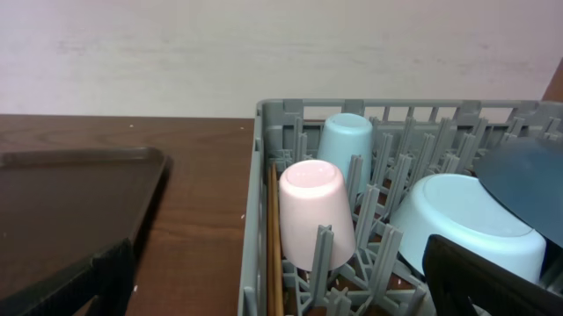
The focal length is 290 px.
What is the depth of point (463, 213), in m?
0.23
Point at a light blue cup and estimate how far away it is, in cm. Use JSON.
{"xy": [347, 132], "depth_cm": 32.5}
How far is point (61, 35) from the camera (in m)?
0.53
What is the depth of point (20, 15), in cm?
51.9
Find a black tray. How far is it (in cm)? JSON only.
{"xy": [76, 193], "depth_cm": 38.8}
